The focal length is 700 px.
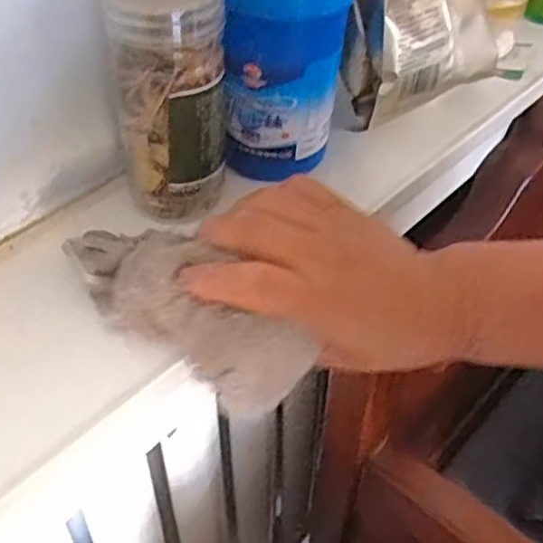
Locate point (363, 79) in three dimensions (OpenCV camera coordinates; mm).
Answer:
(58, -121, 440)

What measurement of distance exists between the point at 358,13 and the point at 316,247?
0.547ft

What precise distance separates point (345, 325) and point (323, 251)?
0.038m

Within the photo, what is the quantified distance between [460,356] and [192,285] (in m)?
0.146

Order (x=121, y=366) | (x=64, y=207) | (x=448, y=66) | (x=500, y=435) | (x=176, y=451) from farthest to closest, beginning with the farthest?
(x=500, y=435)
(x=176, y=451)
(x=448, y=66)
(x=64, y=207)
(x=121, y=366)

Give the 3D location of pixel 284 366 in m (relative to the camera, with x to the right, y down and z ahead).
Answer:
(0.006, 0.046, 0.340)

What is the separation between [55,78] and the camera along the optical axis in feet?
1.199

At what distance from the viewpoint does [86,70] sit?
368 millimetres

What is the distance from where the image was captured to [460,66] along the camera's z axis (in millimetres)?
450

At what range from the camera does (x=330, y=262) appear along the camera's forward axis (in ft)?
1.117

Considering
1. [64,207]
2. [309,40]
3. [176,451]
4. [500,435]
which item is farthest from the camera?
[500,435]

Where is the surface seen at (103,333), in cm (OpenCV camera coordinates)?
(-8.3, 3.1, 34.3)

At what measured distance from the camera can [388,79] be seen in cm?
42.0

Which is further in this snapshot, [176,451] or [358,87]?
[176,451]

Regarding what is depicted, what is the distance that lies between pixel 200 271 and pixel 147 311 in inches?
1.24

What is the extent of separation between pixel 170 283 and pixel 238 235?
0.040 meters

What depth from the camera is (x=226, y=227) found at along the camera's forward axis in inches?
13.23

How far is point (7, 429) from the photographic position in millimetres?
313

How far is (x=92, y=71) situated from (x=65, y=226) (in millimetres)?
88

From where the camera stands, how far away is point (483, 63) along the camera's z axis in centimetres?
46.6

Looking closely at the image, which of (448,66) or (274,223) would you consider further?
(448,66)

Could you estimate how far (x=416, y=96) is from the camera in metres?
0.439
